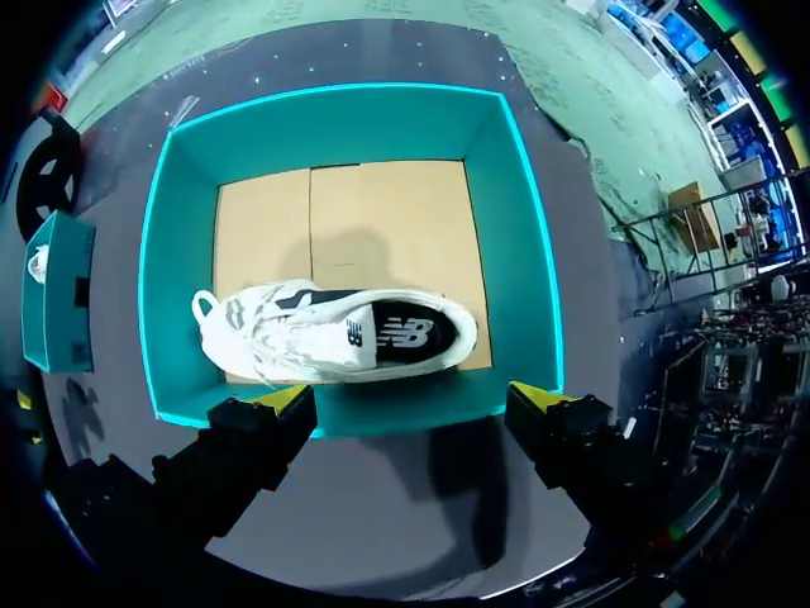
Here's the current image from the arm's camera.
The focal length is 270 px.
The breadth of the shoe seen at <285, 332> is about 7.7 centimeters.
The shoe seen at <285, 332> has a depth from the camera of 21.0 centimeters.
Seen from the camera, the black insole lies at a depth of 26.5 centimeters.
